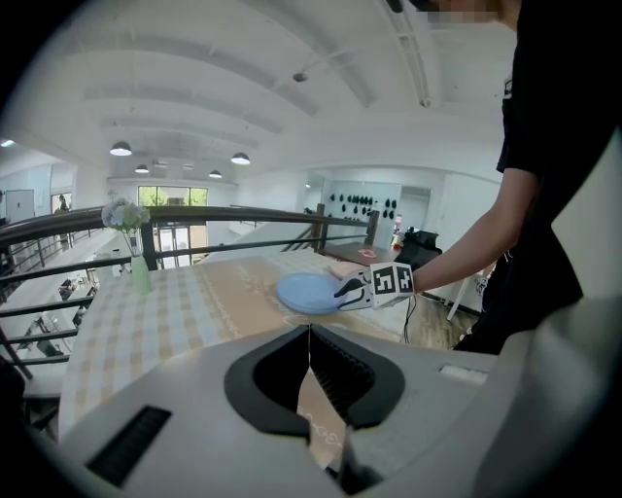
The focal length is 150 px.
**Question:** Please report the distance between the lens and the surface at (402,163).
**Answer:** 224.1 cm

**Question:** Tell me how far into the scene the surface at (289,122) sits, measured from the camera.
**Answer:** 324.4 cm

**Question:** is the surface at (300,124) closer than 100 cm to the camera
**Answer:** No

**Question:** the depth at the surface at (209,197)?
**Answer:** 514.3 cm

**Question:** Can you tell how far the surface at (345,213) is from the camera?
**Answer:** 486.8 cm

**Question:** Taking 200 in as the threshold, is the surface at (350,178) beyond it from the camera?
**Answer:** No

